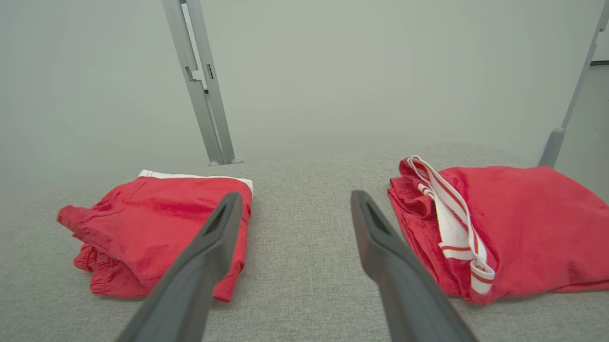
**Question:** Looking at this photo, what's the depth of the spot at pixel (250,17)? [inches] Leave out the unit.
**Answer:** 24.8

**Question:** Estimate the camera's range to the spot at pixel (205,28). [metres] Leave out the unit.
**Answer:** 0.630

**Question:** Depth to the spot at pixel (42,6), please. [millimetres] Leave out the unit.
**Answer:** 576

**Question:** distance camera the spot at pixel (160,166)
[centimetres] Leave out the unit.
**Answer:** 78.1

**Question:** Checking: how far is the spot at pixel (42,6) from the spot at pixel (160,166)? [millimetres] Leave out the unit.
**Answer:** 466

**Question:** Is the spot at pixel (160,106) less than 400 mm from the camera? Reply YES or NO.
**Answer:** NO

